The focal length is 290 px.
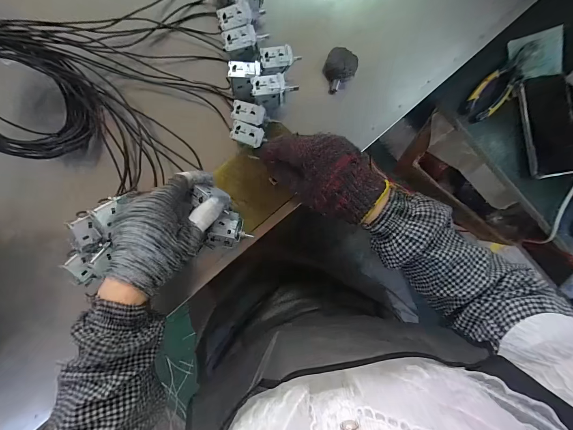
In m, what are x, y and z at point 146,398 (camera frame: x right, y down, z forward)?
(-0.148, 0.194, 0.305)

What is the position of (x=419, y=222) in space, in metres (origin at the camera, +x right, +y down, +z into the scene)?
(0.136, 0.007, 0.298)

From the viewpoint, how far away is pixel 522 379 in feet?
0.62

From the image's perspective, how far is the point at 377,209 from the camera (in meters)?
0.30

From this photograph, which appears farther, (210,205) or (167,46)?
(167,46)

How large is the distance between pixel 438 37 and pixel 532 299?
0.38 meters

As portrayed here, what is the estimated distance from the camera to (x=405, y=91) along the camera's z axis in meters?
0.43

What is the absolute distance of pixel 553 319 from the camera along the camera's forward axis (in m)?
0.25

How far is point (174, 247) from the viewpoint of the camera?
29.2 cm

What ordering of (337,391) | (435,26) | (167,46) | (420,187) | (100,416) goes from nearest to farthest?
(337,391), (100,416), (167,46), (435,26), (420,187)

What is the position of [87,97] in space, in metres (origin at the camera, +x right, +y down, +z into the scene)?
(-0.257, -0.152, 0.373)

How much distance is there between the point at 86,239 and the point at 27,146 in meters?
0.13

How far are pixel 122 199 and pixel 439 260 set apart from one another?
36.2 cm

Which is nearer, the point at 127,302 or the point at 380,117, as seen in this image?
the point at 127,302

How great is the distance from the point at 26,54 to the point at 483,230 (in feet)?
2.60

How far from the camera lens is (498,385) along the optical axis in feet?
0.61

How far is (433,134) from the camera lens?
55.7 centimetres

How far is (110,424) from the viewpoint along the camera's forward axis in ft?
0.87

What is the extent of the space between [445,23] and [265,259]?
0.46 metres

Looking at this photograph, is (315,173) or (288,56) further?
(288,56)

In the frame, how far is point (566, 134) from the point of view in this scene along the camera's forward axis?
49.3cm

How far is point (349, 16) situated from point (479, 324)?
437 mm

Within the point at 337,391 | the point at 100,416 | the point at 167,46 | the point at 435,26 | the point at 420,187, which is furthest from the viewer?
the point at 420,187
